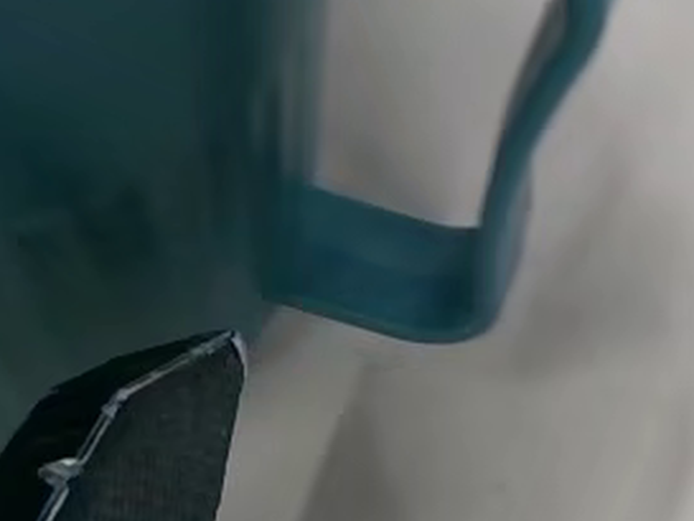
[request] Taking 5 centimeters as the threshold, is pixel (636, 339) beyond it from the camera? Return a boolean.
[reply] true
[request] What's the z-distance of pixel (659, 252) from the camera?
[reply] about 14.2 centimeters
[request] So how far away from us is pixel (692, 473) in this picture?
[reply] about 12.5 centimeters
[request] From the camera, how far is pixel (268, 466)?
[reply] about 12.3 centimeters
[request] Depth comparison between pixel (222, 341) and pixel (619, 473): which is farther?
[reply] pixel (619, 473)
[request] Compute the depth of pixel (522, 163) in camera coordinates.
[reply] about 10.6 centimeters
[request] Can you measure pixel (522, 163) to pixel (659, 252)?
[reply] about 4.6 centimeters
